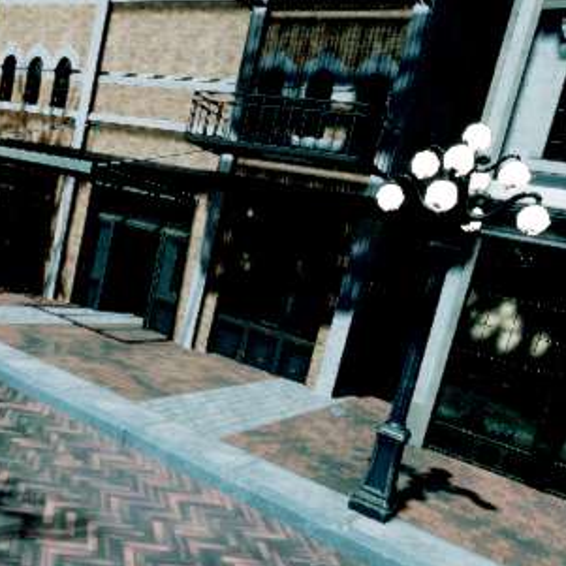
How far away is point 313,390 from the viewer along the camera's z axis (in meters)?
10.5

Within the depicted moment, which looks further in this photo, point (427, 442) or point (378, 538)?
point (427, 442)

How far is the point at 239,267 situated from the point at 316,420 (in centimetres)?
397

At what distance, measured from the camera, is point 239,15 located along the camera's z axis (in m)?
11.7

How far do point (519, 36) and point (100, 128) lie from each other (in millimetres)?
8455

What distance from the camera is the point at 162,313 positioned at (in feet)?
40.4

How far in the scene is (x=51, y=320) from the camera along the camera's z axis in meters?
10.9

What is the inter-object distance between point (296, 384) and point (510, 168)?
6214 millimetres

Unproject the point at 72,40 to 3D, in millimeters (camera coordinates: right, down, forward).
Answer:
(-4835, -5457, 13672)

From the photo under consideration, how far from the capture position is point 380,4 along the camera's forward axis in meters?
10.5

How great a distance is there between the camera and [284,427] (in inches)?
312

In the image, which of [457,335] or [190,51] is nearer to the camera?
[457,335]

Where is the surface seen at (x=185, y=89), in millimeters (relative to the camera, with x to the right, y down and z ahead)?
(-2001, -3801, 12143)

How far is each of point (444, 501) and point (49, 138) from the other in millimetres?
11689

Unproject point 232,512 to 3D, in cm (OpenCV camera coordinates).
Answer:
(-47, 209, 529)

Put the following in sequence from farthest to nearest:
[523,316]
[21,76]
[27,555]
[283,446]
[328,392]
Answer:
[21,76] → [328,392] → [523,316] → [283,446] → [27,555]

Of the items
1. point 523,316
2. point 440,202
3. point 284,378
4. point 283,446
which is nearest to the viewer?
point 440,202

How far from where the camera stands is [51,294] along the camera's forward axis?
43.7ft

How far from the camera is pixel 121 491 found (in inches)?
201

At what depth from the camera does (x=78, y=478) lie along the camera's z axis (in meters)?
5.12

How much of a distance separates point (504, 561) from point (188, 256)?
8029 millimetres

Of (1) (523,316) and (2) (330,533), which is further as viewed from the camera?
(1) (523,316)

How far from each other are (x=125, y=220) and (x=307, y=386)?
5.44 m
